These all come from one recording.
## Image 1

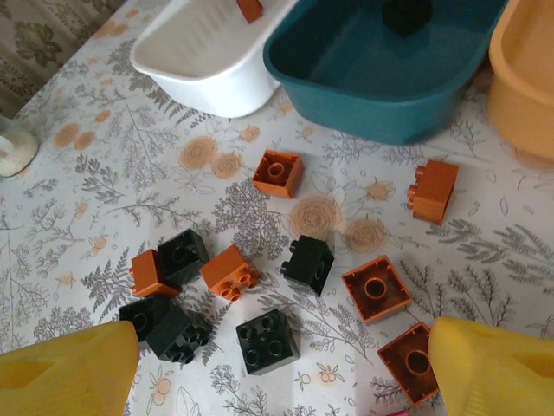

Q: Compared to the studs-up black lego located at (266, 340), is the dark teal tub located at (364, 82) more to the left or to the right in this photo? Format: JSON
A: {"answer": "right"}
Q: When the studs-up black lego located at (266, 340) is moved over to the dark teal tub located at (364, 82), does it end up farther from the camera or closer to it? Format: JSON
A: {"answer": "farther"}
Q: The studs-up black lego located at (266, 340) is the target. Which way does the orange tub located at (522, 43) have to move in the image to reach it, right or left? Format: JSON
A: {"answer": "left"}
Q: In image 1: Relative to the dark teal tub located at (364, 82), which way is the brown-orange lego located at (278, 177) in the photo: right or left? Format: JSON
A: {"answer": "left"}
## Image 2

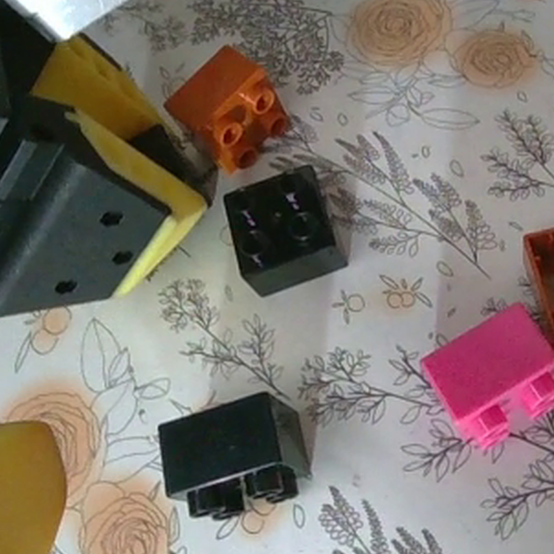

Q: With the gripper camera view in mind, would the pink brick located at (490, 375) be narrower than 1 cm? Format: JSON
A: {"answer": false}
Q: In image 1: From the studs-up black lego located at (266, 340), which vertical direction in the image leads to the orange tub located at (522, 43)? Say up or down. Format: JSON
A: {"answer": "up"}
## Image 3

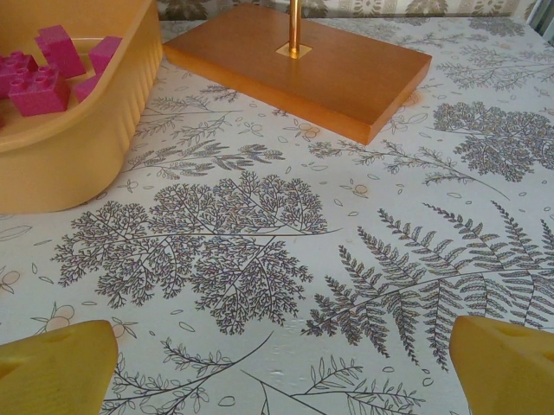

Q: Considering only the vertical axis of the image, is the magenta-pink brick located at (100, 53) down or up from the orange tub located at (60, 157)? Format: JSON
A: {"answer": "up"}
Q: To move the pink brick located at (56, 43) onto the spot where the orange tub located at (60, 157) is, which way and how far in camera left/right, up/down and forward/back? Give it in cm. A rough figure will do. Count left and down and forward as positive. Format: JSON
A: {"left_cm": -7, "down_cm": 11, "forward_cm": -10}
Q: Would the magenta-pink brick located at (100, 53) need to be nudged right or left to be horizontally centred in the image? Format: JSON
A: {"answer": "right"}
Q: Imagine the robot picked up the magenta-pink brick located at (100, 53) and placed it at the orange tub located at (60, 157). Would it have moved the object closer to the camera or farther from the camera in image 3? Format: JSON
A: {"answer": "closer"}
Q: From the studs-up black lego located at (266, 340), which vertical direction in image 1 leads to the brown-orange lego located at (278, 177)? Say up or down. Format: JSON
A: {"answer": "up"}
